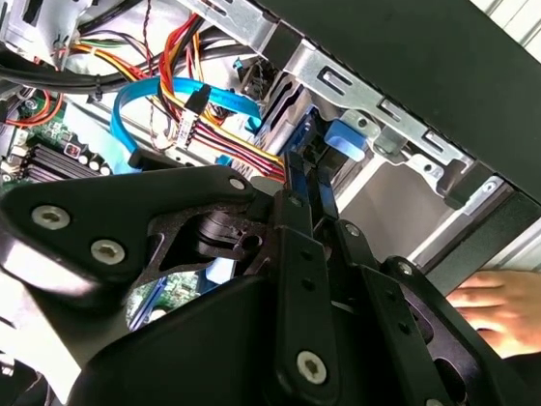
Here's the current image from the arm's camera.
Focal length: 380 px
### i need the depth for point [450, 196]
153mm

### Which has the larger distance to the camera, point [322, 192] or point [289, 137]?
Point [289, 137]

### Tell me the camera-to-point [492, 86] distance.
127mm

